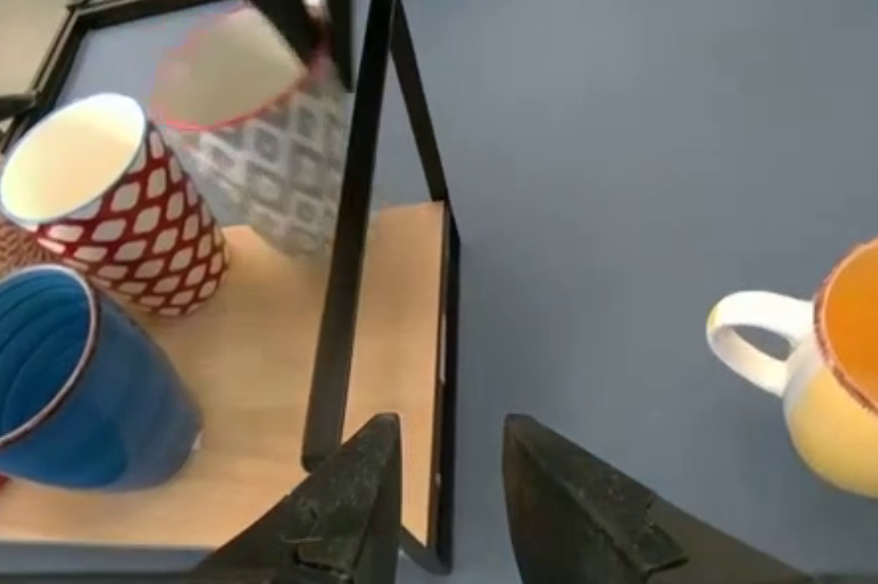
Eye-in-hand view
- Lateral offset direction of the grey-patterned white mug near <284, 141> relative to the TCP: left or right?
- My answer: left.
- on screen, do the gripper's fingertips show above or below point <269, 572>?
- The gripper's fingertips appear above point <269, 572> in the image.
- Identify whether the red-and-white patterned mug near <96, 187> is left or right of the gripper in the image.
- Left, no doubt.
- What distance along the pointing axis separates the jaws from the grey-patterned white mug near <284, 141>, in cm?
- 19.3 cm ahead.
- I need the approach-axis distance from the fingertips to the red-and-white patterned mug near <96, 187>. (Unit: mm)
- Still 198 mm.
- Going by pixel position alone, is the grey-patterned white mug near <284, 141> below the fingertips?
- No.
